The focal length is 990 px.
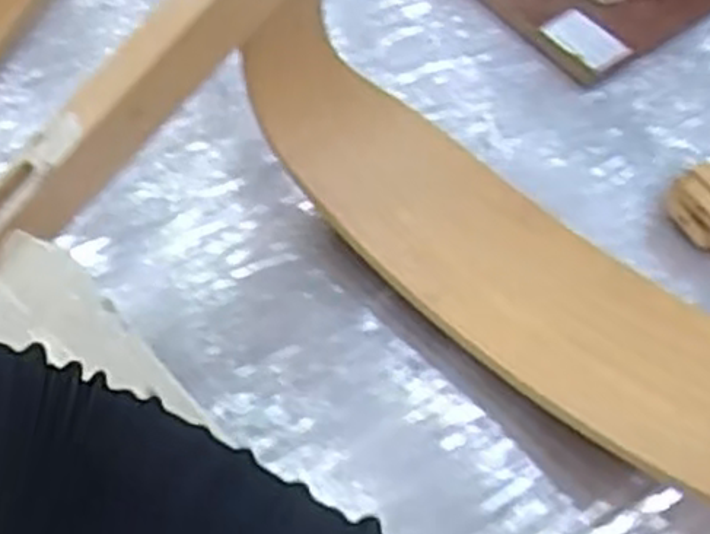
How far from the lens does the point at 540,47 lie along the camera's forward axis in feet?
3.176

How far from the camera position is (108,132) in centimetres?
65.0

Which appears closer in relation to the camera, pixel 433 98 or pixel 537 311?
pixel 537 311

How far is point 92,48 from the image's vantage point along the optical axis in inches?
36.14

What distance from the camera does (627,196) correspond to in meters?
0.875

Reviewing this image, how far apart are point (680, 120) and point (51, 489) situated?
779mm

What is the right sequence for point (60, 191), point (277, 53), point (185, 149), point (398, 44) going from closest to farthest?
point (60, 191) → point (277, 53) → point (185, 149) → point (398, 44)

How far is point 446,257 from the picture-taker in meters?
0.792

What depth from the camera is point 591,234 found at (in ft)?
2.835

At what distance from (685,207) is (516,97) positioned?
0.645ft

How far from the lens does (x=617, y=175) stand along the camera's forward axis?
34.81 inches

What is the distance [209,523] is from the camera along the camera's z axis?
0.307 metres

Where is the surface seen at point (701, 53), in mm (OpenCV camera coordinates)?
(352, -219, 1003)

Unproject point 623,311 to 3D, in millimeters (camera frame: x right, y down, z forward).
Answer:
(210, 32, 795)

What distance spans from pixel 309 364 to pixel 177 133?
0.806 feet

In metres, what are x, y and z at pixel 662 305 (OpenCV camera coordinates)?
(0.246, 0.028, 0.812)

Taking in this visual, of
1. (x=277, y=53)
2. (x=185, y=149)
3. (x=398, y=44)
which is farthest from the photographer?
(x=398, y=44)

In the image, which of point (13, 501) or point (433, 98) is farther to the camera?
point (433, 98)

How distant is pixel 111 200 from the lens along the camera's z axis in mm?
836

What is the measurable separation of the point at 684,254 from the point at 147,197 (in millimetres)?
460

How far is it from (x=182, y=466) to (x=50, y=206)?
366 millimetres

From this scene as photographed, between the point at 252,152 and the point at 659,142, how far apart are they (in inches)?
14.92

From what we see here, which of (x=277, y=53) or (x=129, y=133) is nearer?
(x=129, y=133)
